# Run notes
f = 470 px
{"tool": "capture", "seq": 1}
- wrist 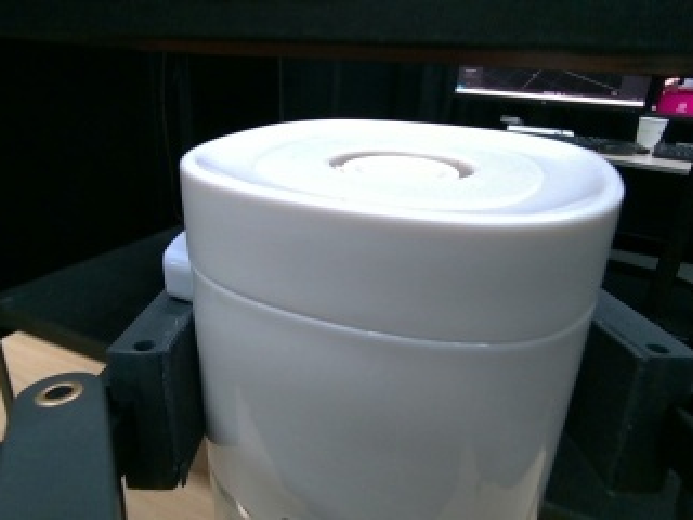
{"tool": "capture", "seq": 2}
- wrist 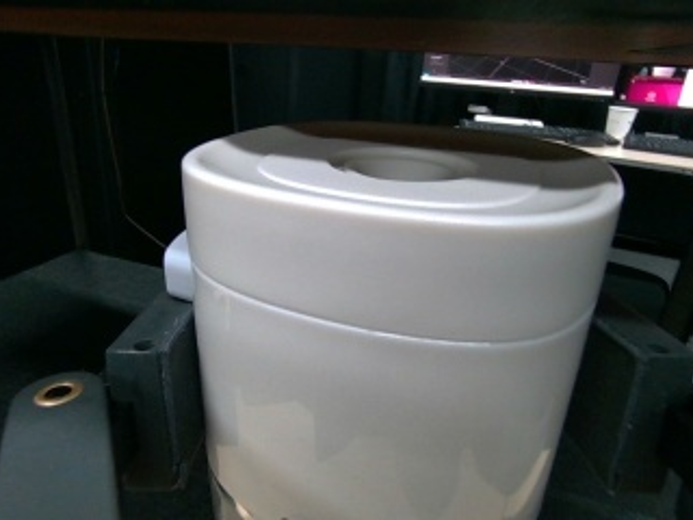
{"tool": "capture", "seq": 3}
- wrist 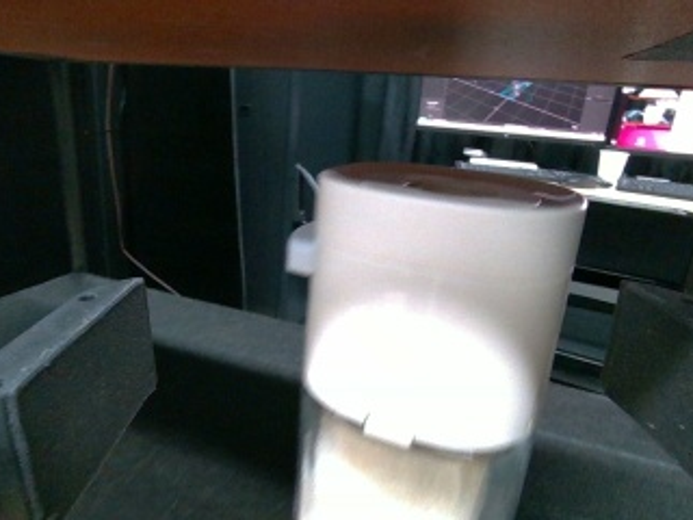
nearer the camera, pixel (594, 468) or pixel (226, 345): Pixel (594, 468).
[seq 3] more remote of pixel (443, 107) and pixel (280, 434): Pixel (443, 107).
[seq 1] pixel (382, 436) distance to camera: 6.3 centimeters.
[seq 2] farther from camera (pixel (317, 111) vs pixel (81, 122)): Pixel (317, 111).
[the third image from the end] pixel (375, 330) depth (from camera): 5.8 centimeters.
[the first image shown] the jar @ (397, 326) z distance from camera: 5.7 centimeters.
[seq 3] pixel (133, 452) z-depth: 39.8 centimeters.
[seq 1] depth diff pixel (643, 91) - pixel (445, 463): 128.9 centimeters.
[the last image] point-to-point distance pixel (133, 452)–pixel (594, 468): 40.8 centimeters.
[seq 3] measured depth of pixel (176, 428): 43.3 centimeters.
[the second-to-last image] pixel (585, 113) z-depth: 137.8 centimeters.
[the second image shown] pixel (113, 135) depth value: 121.6 centimeters.
